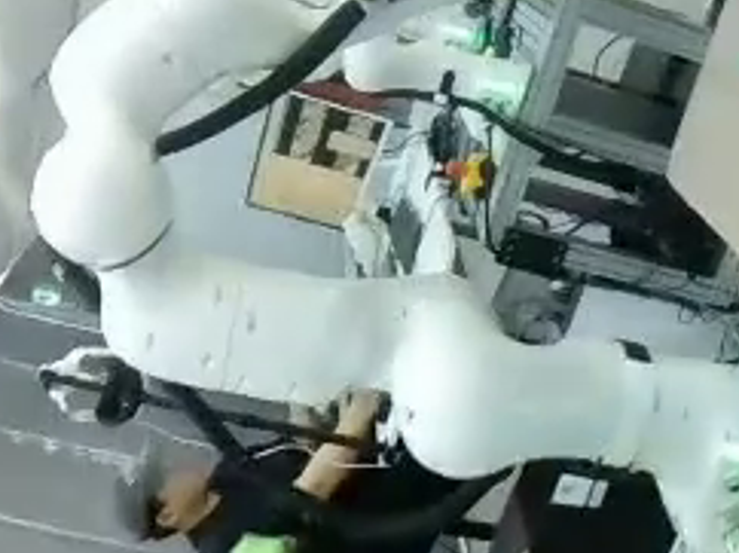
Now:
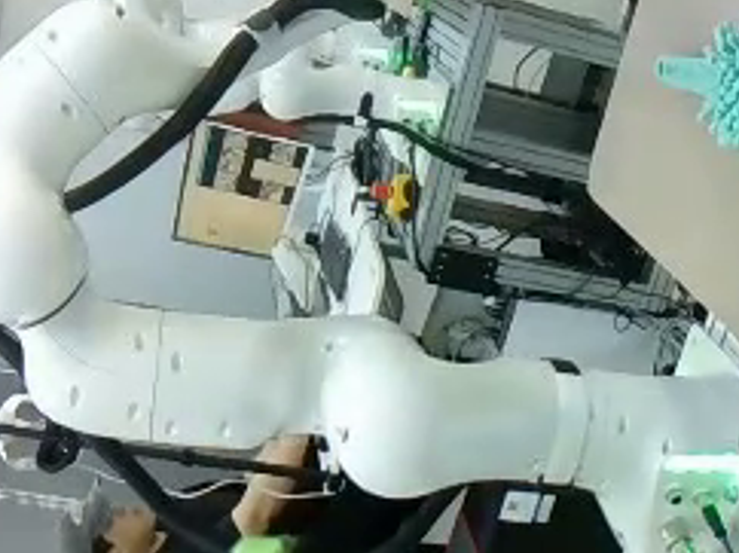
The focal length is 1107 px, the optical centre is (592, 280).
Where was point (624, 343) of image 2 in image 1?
[688, 334]
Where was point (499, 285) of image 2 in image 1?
[566, 270]
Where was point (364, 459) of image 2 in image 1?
[426, 433]
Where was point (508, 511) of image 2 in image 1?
[561, 494]
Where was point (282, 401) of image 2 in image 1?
[354, 363]
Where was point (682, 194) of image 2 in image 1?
out of view
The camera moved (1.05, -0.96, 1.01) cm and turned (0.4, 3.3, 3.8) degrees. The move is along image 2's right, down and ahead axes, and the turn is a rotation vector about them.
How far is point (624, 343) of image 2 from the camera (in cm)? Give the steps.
Same point in image 1: (688, 334)
Lens distortion: small
Corrected for the turn = (688, 334) rotated by (-0.4, -3.3, -3.8) degrees = (628, 337)
Parallax in y = 337 - 343 = -6 px, too small to triangulate
Depth by eye ~ 251.0 cm
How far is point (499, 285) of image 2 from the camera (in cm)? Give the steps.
Same point in image 1: (566, 270)
Lens distortion: small
Corrected for the turn = (566, 270) rotated by (-0.4, -3.3, -3.8) degrees = (502, 282)
Parallax in x = 502 - 499 = 3 px, too small to triangulate
Depth by eye ~ 242.3 cm
